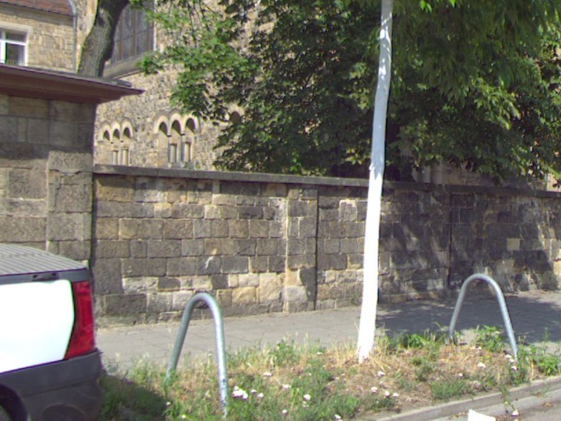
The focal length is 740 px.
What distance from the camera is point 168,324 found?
8.54 metres

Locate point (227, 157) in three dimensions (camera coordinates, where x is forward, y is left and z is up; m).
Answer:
(15.49, 1.07, 1.06)

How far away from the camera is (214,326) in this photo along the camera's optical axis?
335 inches

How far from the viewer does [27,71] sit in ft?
24.1

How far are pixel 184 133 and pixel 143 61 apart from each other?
53.2 feet

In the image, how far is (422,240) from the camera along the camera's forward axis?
10978 millimetres

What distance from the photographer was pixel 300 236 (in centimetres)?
965

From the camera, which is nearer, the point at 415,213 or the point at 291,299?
the point at 291,299

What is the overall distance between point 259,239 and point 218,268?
667 millimetres

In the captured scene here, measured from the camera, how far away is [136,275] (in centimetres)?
844

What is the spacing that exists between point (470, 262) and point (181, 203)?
508 cm

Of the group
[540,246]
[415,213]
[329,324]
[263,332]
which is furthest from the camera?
[540,246]

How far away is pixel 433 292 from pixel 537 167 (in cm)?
303

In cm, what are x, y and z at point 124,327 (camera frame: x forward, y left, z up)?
(823, 168, -124)

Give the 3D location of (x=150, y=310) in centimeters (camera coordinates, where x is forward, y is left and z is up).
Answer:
(848, 145, -109)

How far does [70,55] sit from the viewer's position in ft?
112

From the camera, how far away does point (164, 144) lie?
27.3m

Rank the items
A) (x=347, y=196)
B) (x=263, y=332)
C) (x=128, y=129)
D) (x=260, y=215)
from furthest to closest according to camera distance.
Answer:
(x=128, y=129) → (x=347, y=196) → (x=260, y=215) → (x=263, y=332)

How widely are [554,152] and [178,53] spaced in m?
7.05

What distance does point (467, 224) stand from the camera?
11.4 m

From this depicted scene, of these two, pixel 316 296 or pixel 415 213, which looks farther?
pixel 415 213

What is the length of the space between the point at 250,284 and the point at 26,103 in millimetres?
3324

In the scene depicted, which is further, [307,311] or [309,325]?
[307,311]
